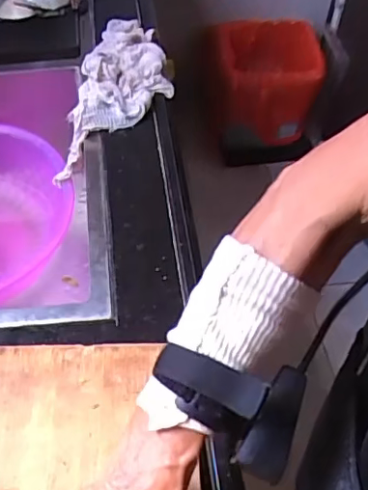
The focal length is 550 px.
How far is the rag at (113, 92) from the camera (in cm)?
83.0
